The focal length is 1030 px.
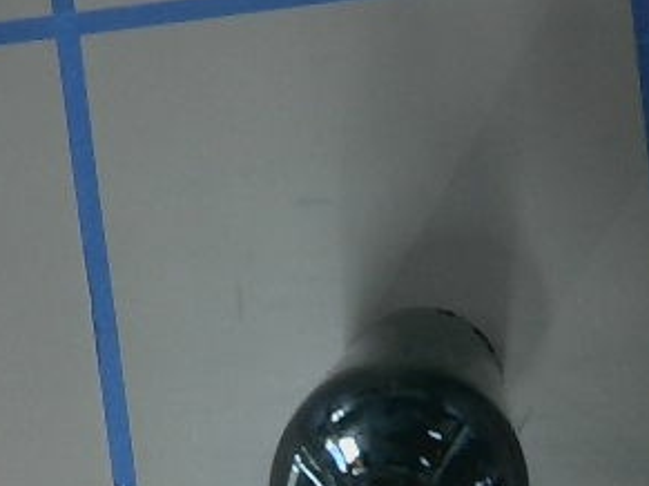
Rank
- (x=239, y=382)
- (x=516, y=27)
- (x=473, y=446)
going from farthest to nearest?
1. (x=239, y=382)
2. (x=516, y=27)
3. (x=473, y=446)

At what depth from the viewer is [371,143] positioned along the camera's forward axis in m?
0.429

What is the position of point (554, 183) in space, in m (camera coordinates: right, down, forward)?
(0.095, -0.024, 0.419)

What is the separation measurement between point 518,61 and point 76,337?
0.221 metres

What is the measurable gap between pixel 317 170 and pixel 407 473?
0.195m

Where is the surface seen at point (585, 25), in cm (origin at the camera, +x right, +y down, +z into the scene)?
(10.7, -8.9, 41.3)

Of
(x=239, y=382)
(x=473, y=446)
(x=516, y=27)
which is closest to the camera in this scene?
(x=473, y=446)

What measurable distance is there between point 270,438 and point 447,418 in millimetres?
185

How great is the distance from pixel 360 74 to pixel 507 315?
118mm

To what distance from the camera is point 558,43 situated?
0.415m

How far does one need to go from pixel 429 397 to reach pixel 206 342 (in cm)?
18.7

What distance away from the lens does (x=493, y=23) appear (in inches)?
16.46

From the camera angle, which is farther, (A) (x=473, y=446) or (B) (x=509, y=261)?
(B) (x=509, y=261)

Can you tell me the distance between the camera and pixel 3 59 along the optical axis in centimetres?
44.8

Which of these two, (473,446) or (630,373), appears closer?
(473,446)

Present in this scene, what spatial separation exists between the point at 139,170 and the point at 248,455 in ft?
0.426

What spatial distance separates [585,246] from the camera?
0.419m

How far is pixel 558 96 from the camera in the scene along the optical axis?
417 millimetres

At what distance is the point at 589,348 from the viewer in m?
0.422

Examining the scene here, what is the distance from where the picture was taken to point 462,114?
1.386ft

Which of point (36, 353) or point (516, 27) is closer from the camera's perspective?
point (516, 27)

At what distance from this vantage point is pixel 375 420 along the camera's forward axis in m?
0.272

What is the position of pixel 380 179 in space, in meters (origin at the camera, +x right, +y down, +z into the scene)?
(0.023, -0.027, 0.430)
